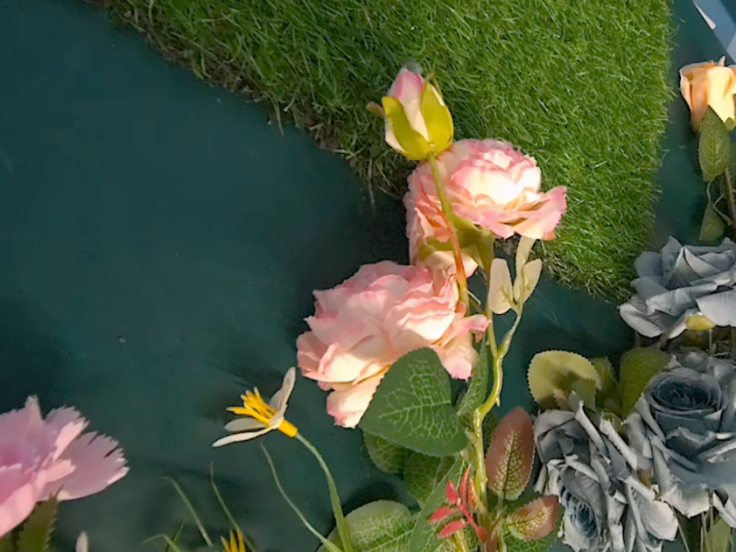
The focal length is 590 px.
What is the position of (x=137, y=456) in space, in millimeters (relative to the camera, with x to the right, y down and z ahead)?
(-69, 53, 226)

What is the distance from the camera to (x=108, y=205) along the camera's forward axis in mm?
225

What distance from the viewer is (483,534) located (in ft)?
0.83

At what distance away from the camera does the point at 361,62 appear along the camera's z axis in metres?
0.26

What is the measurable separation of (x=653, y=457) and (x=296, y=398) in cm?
17.7

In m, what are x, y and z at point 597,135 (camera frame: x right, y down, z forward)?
(0.138, -0.078, 0.329)

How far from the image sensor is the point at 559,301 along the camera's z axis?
1.048 ft

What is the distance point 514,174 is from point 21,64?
0.16 m

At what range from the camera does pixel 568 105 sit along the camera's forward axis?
0.32 metres

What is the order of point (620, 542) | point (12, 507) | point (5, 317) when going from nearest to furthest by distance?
1. point (12, 507)
2. point (5, 317)
3. point (620, 542)

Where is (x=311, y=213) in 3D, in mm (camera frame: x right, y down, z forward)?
(-20, -24, 255)

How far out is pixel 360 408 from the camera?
23.2 cm

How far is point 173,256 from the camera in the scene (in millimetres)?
233

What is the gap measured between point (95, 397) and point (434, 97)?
0.472 ft

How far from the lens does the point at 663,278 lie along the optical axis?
0.30m

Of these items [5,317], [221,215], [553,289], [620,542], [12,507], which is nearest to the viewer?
[12,507]

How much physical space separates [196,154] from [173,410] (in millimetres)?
84

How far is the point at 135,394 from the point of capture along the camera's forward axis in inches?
8.92

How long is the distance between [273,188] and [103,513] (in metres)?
0.11

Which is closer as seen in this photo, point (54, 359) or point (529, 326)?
point (54, 359)

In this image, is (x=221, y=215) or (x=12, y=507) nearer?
(x=12, y=507)

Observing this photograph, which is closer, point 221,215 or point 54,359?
point 54,359

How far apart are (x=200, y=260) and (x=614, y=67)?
263 mm
